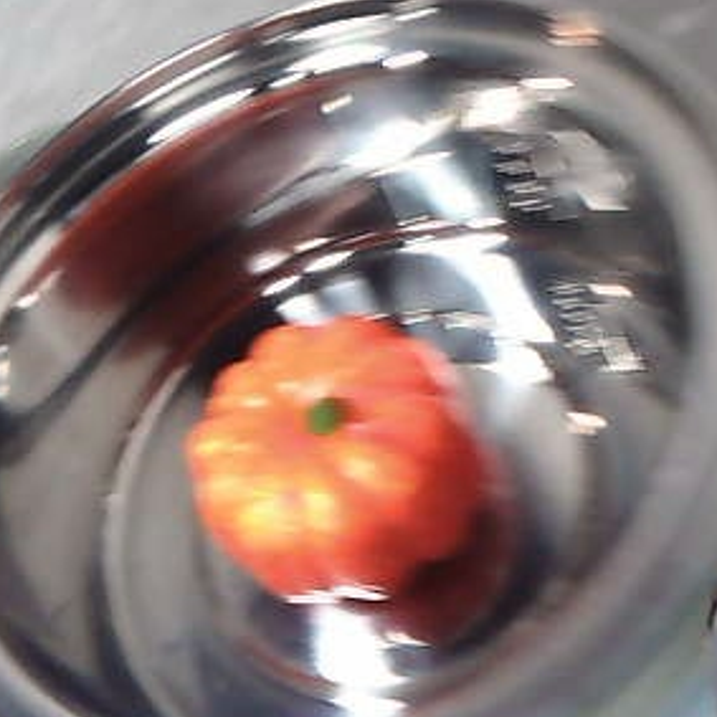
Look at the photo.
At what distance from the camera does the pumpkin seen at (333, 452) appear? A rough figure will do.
~30 cm
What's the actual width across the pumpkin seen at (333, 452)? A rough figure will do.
~8 cm
